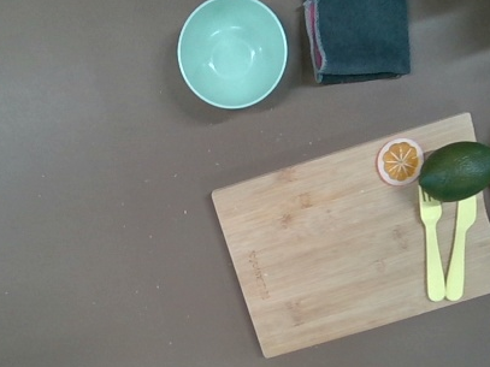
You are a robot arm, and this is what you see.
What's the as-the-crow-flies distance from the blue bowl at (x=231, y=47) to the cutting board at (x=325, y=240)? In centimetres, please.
Roughly 26 cm in a straight line.
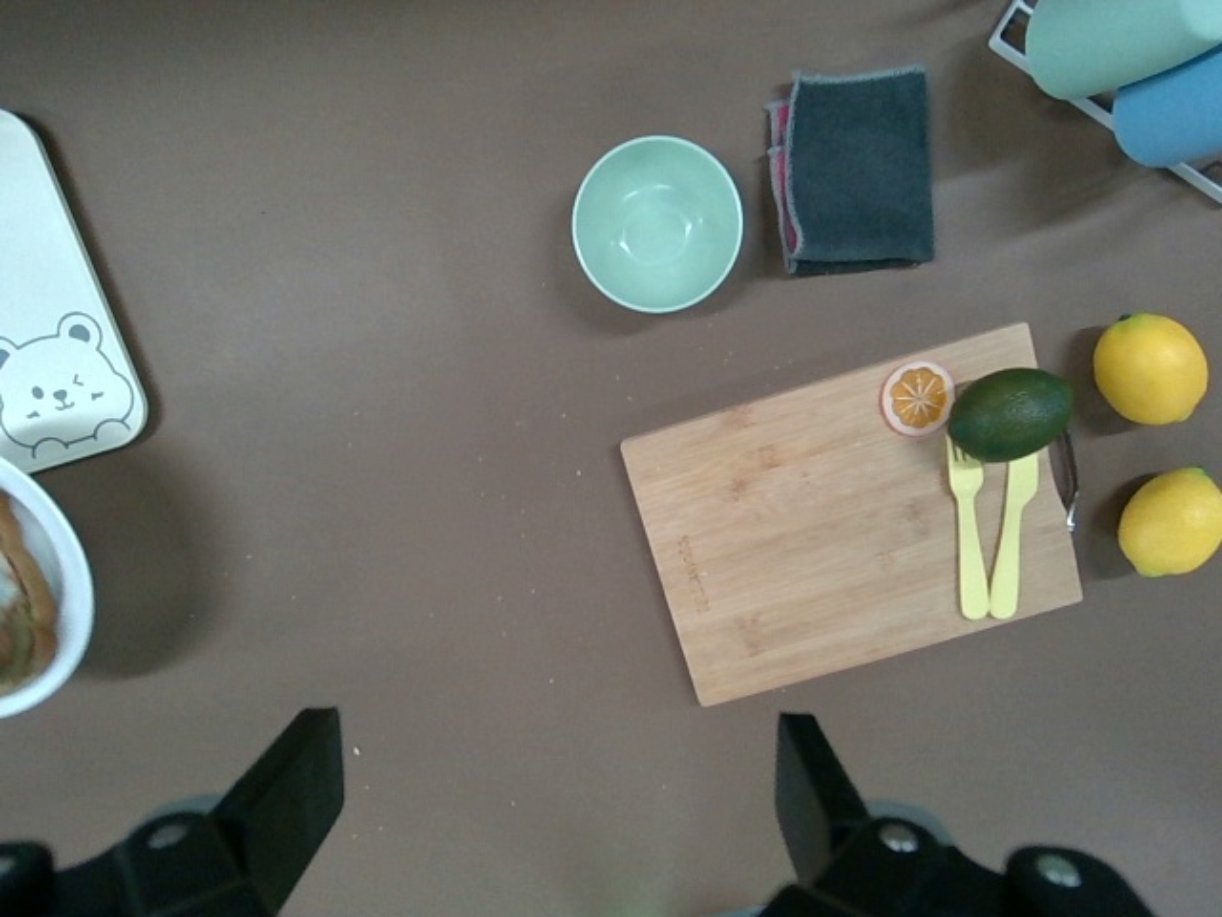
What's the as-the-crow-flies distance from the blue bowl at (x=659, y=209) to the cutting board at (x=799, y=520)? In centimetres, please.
Roughly 27 cm in a straight line.
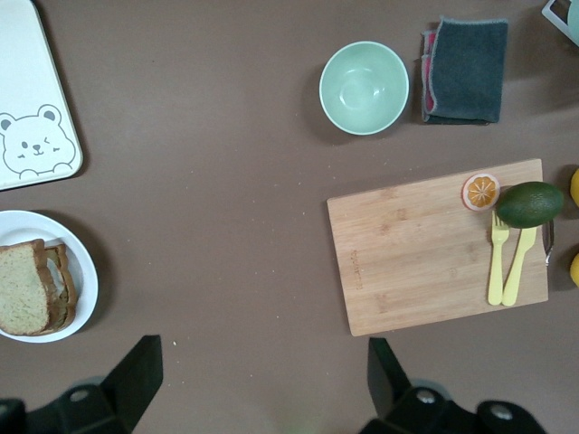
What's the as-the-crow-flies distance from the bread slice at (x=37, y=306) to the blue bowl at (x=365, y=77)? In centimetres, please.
Roughly 59 cm in a straight line.
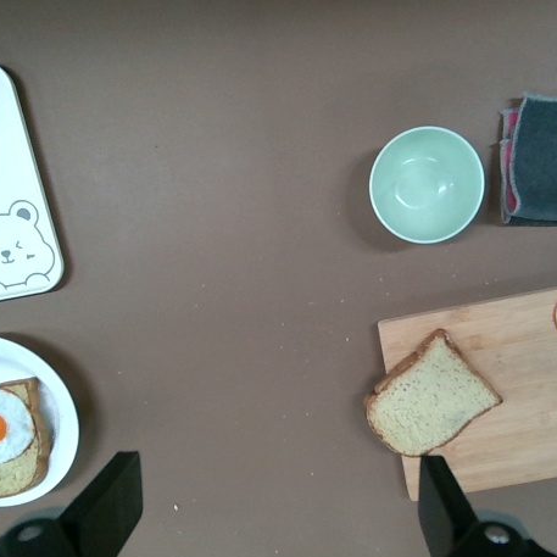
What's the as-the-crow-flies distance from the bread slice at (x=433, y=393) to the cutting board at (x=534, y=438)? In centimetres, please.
Roughly 15 cm in a straight line.
